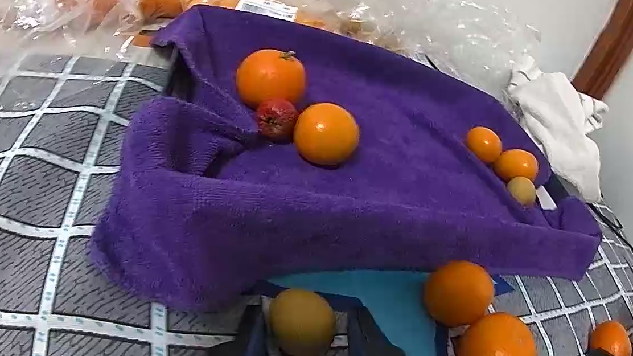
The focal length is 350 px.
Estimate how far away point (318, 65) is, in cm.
27.2
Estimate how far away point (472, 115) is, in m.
0.327
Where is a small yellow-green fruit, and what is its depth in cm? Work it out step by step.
Pixel: (301, 323)
Edges: (266, 314), (334, 333)
Span in pixels = √((334 − 266)² + (333 − 314)²) = 71 px
Actual span ≈ 2.4 cm
Distance = focal length × actual span ÷ span in pixels = 350 × 2.4 ÷ 71 = 11.8 cm
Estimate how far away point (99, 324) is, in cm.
10.0
